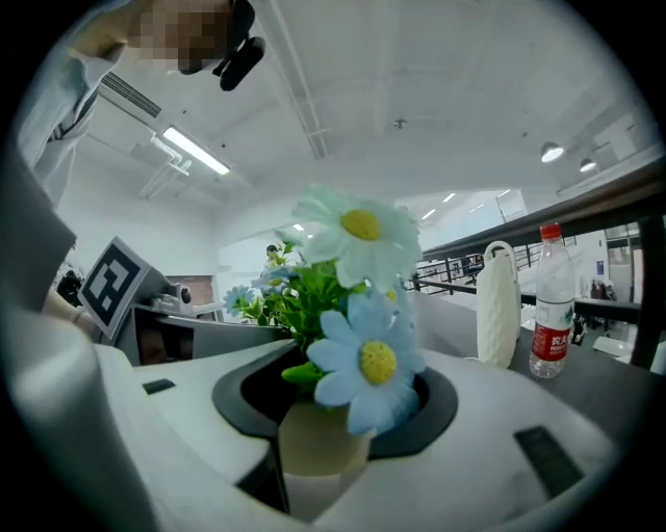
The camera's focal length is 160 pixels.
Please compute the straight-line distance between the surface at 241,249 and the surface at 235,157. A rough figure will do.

2.5 m

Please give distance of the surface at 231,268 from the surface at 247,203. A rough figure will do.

1.8 m

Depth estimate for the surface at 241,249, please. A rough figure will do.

4.2 m

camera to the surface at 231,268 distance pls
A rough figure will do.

3.8 m

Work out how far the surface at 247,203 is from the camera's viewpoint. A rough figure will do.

3.4 m

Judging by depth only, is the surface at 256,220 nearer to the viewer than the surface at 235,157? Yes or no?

no

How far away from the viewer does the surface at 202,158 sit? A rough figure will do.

1.6 m

